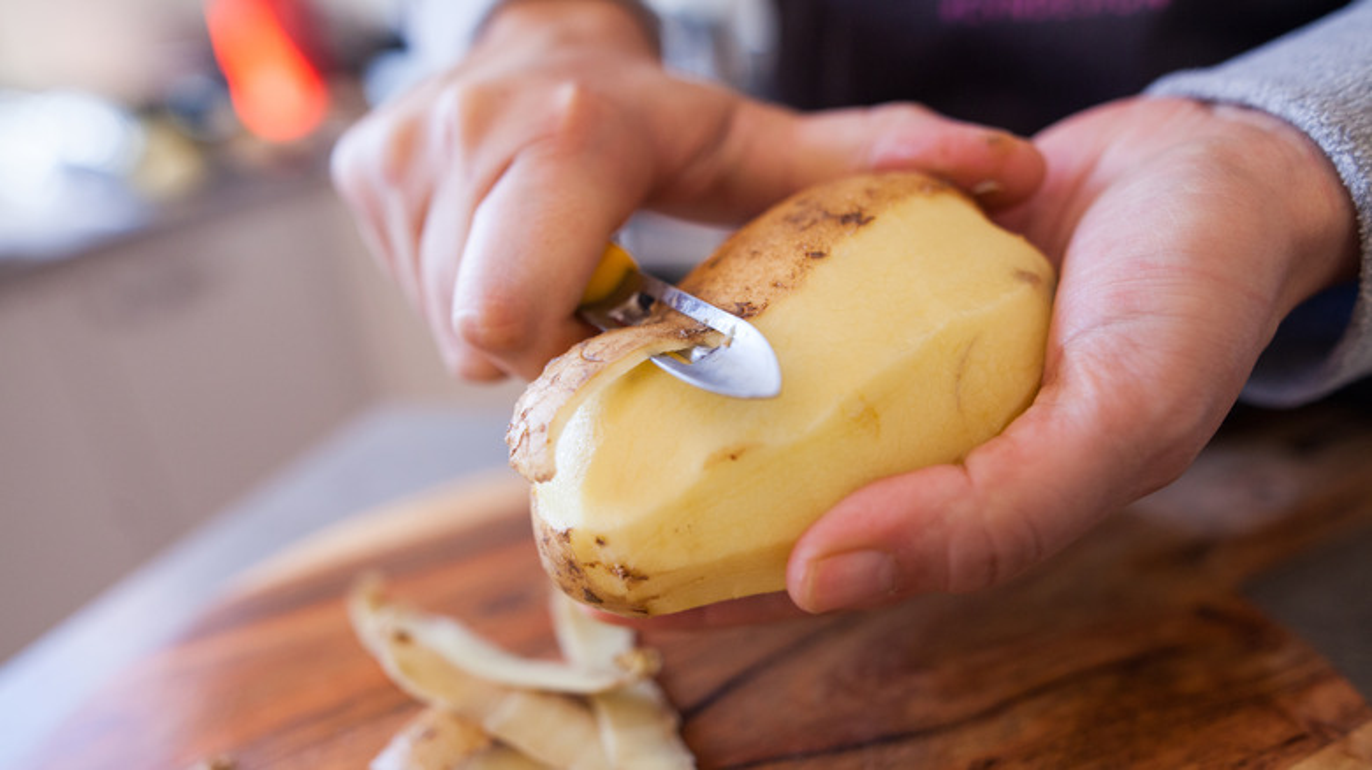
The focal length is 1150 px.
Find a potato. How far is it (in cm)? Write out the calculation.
Location: (841, 417)
Edges: (540, 549), (1026, 243)
Size in the image = sqrt((1026 - 540)^2 + (549 - 243)^2) = 574 px
Real size: about 11.5 cm
Depth = focal length * real size / size in the image = 1150 * 11.5 / 574 = 23.0 cm
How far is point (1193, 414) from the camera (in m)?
0.218
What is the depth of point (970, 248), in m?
0.256
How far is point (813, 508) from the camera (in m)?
0.227
